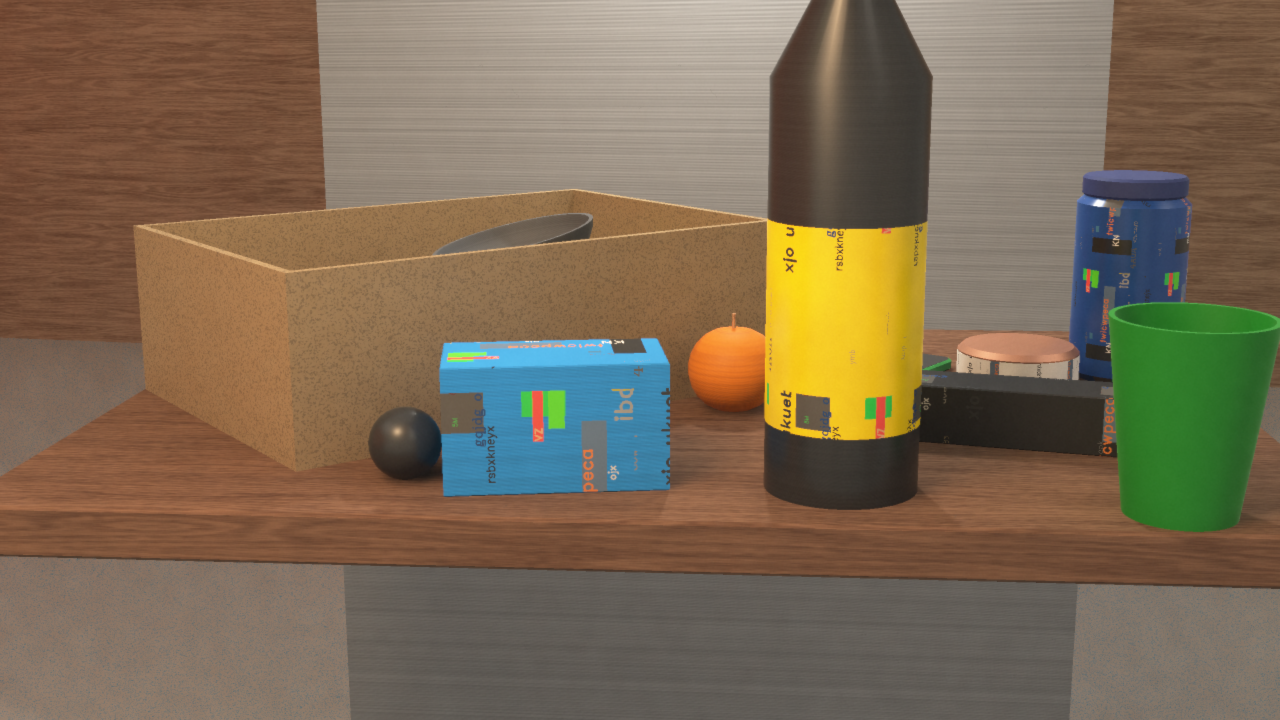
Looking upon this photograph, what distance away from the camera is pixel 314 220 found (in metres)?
1.176

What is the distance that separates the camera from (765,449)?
34.70 inches

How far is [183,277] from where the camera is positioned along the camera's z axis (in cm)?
103.2

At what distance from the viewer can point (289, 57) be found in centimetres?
420.7

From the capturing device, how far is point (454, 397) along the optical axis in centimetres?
86.0

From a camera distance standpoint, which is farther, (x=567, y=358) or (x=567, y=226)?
(x=567, y=226)

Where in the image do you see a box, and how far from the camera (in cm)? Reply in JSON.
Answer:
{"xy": [554, 417], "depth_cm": 86.8}

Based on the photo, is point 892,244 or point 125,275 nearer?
point 892,244

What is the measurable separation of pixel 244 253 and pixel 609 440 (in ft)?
1.339

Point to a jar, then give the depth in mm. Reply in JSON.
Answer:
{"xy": [1125, 254], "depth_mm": 1101}

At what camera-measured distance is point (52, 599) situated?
2.517 m

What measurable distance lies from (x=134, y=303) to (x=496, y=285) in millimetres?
3732

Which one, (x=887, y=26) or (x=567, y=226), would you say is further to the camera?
(x=567, y=226)

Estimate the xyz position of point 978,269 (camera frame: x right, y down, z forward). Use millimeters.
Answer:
(347, -93, 1585)

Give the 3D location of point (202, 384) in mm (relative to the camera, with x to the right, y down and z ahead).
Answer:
(-292, 16, 1031)

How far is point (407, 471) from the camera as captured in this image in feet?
2.919

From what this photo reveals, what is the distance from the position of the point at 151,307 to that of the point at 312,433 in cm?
23.9

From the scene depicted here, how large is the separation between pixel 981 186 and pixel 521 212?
52.9 centimetres

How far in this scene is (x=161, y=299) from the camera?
1.073m
